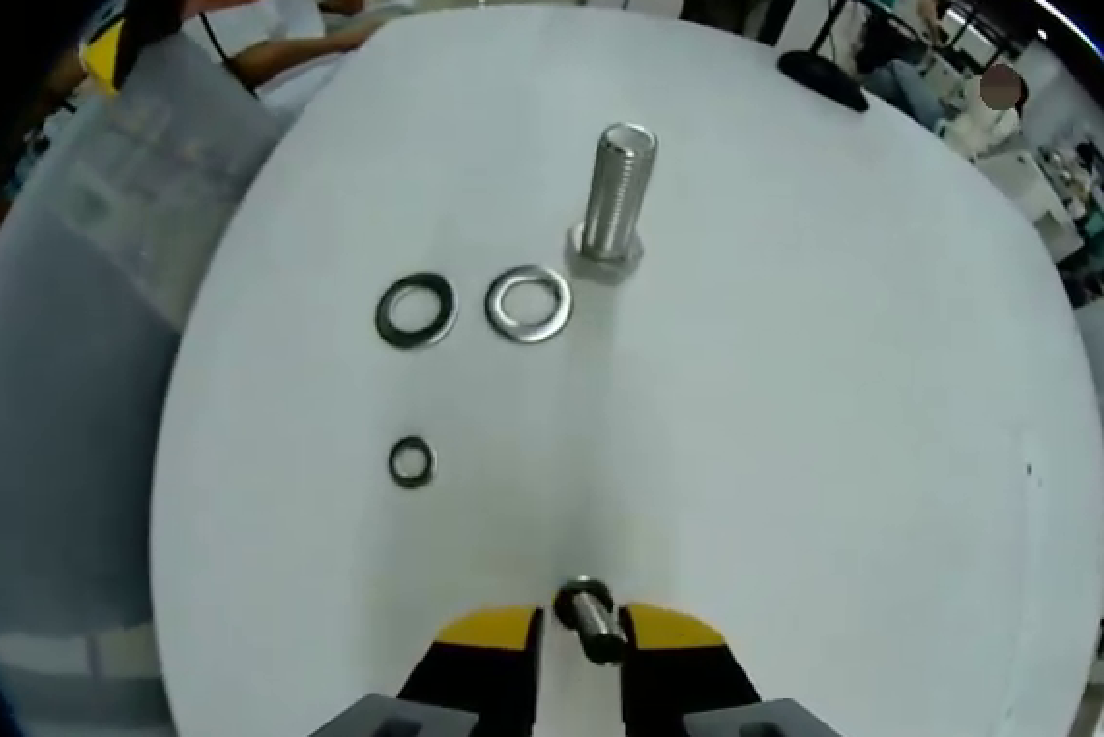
### Exceeds 7 cm in width: the small washer @ [509, 327]?
no

